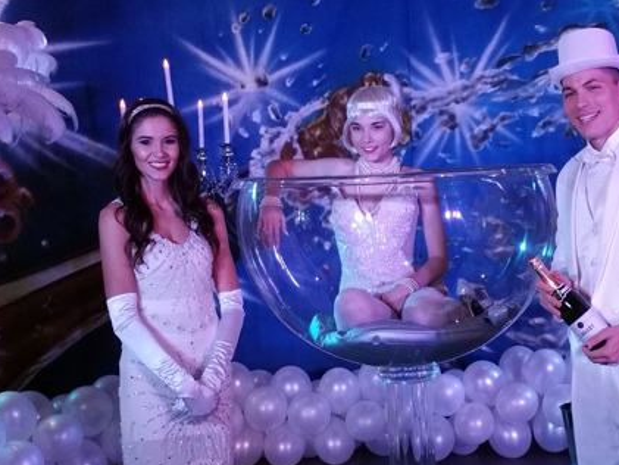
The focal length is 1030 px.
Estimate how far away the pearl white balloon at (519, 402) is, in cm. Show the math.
Edges: (494, 402), (539, 402)
Actual size: about 24.2 cm
Size in pixels = 539 - 494 = 45 px
Depth = focal length * actual size / size in pixels = 1030 * 24.2 / 45 = 553.9 cm
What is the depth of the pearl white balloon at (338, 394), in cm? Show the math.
Edges: (327, 371), (352, 405)
Actual size: about 23.5 cm
Size in pixels = sqrt((352 - 327)^2 + (405 - 371)^2) = 42 px
Depth = focal length * actual size / size in pixels = 1030 * 23.5 / 42 = 576.3 cm
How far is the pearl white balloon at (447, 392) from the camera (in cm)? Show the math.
Edges: (447, 373), (447, 417)
Actual size: about 23.8 cm
Size in pixels = 417 - 373 = 44 px
Depth = focal length * actual size / size in pixels = 1030 * 23.8 / 44 = 557.1 cm
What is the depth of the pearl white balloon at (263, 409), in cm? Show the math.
Edges: (265, 386), (265, 432)
Actual size: about 24.9 cm
Size in pixels = 432 - 386 = 46 px
Depth = focal length * actual size / size in pixels = 1030 * 24.9 / 46 = 557.5 cm
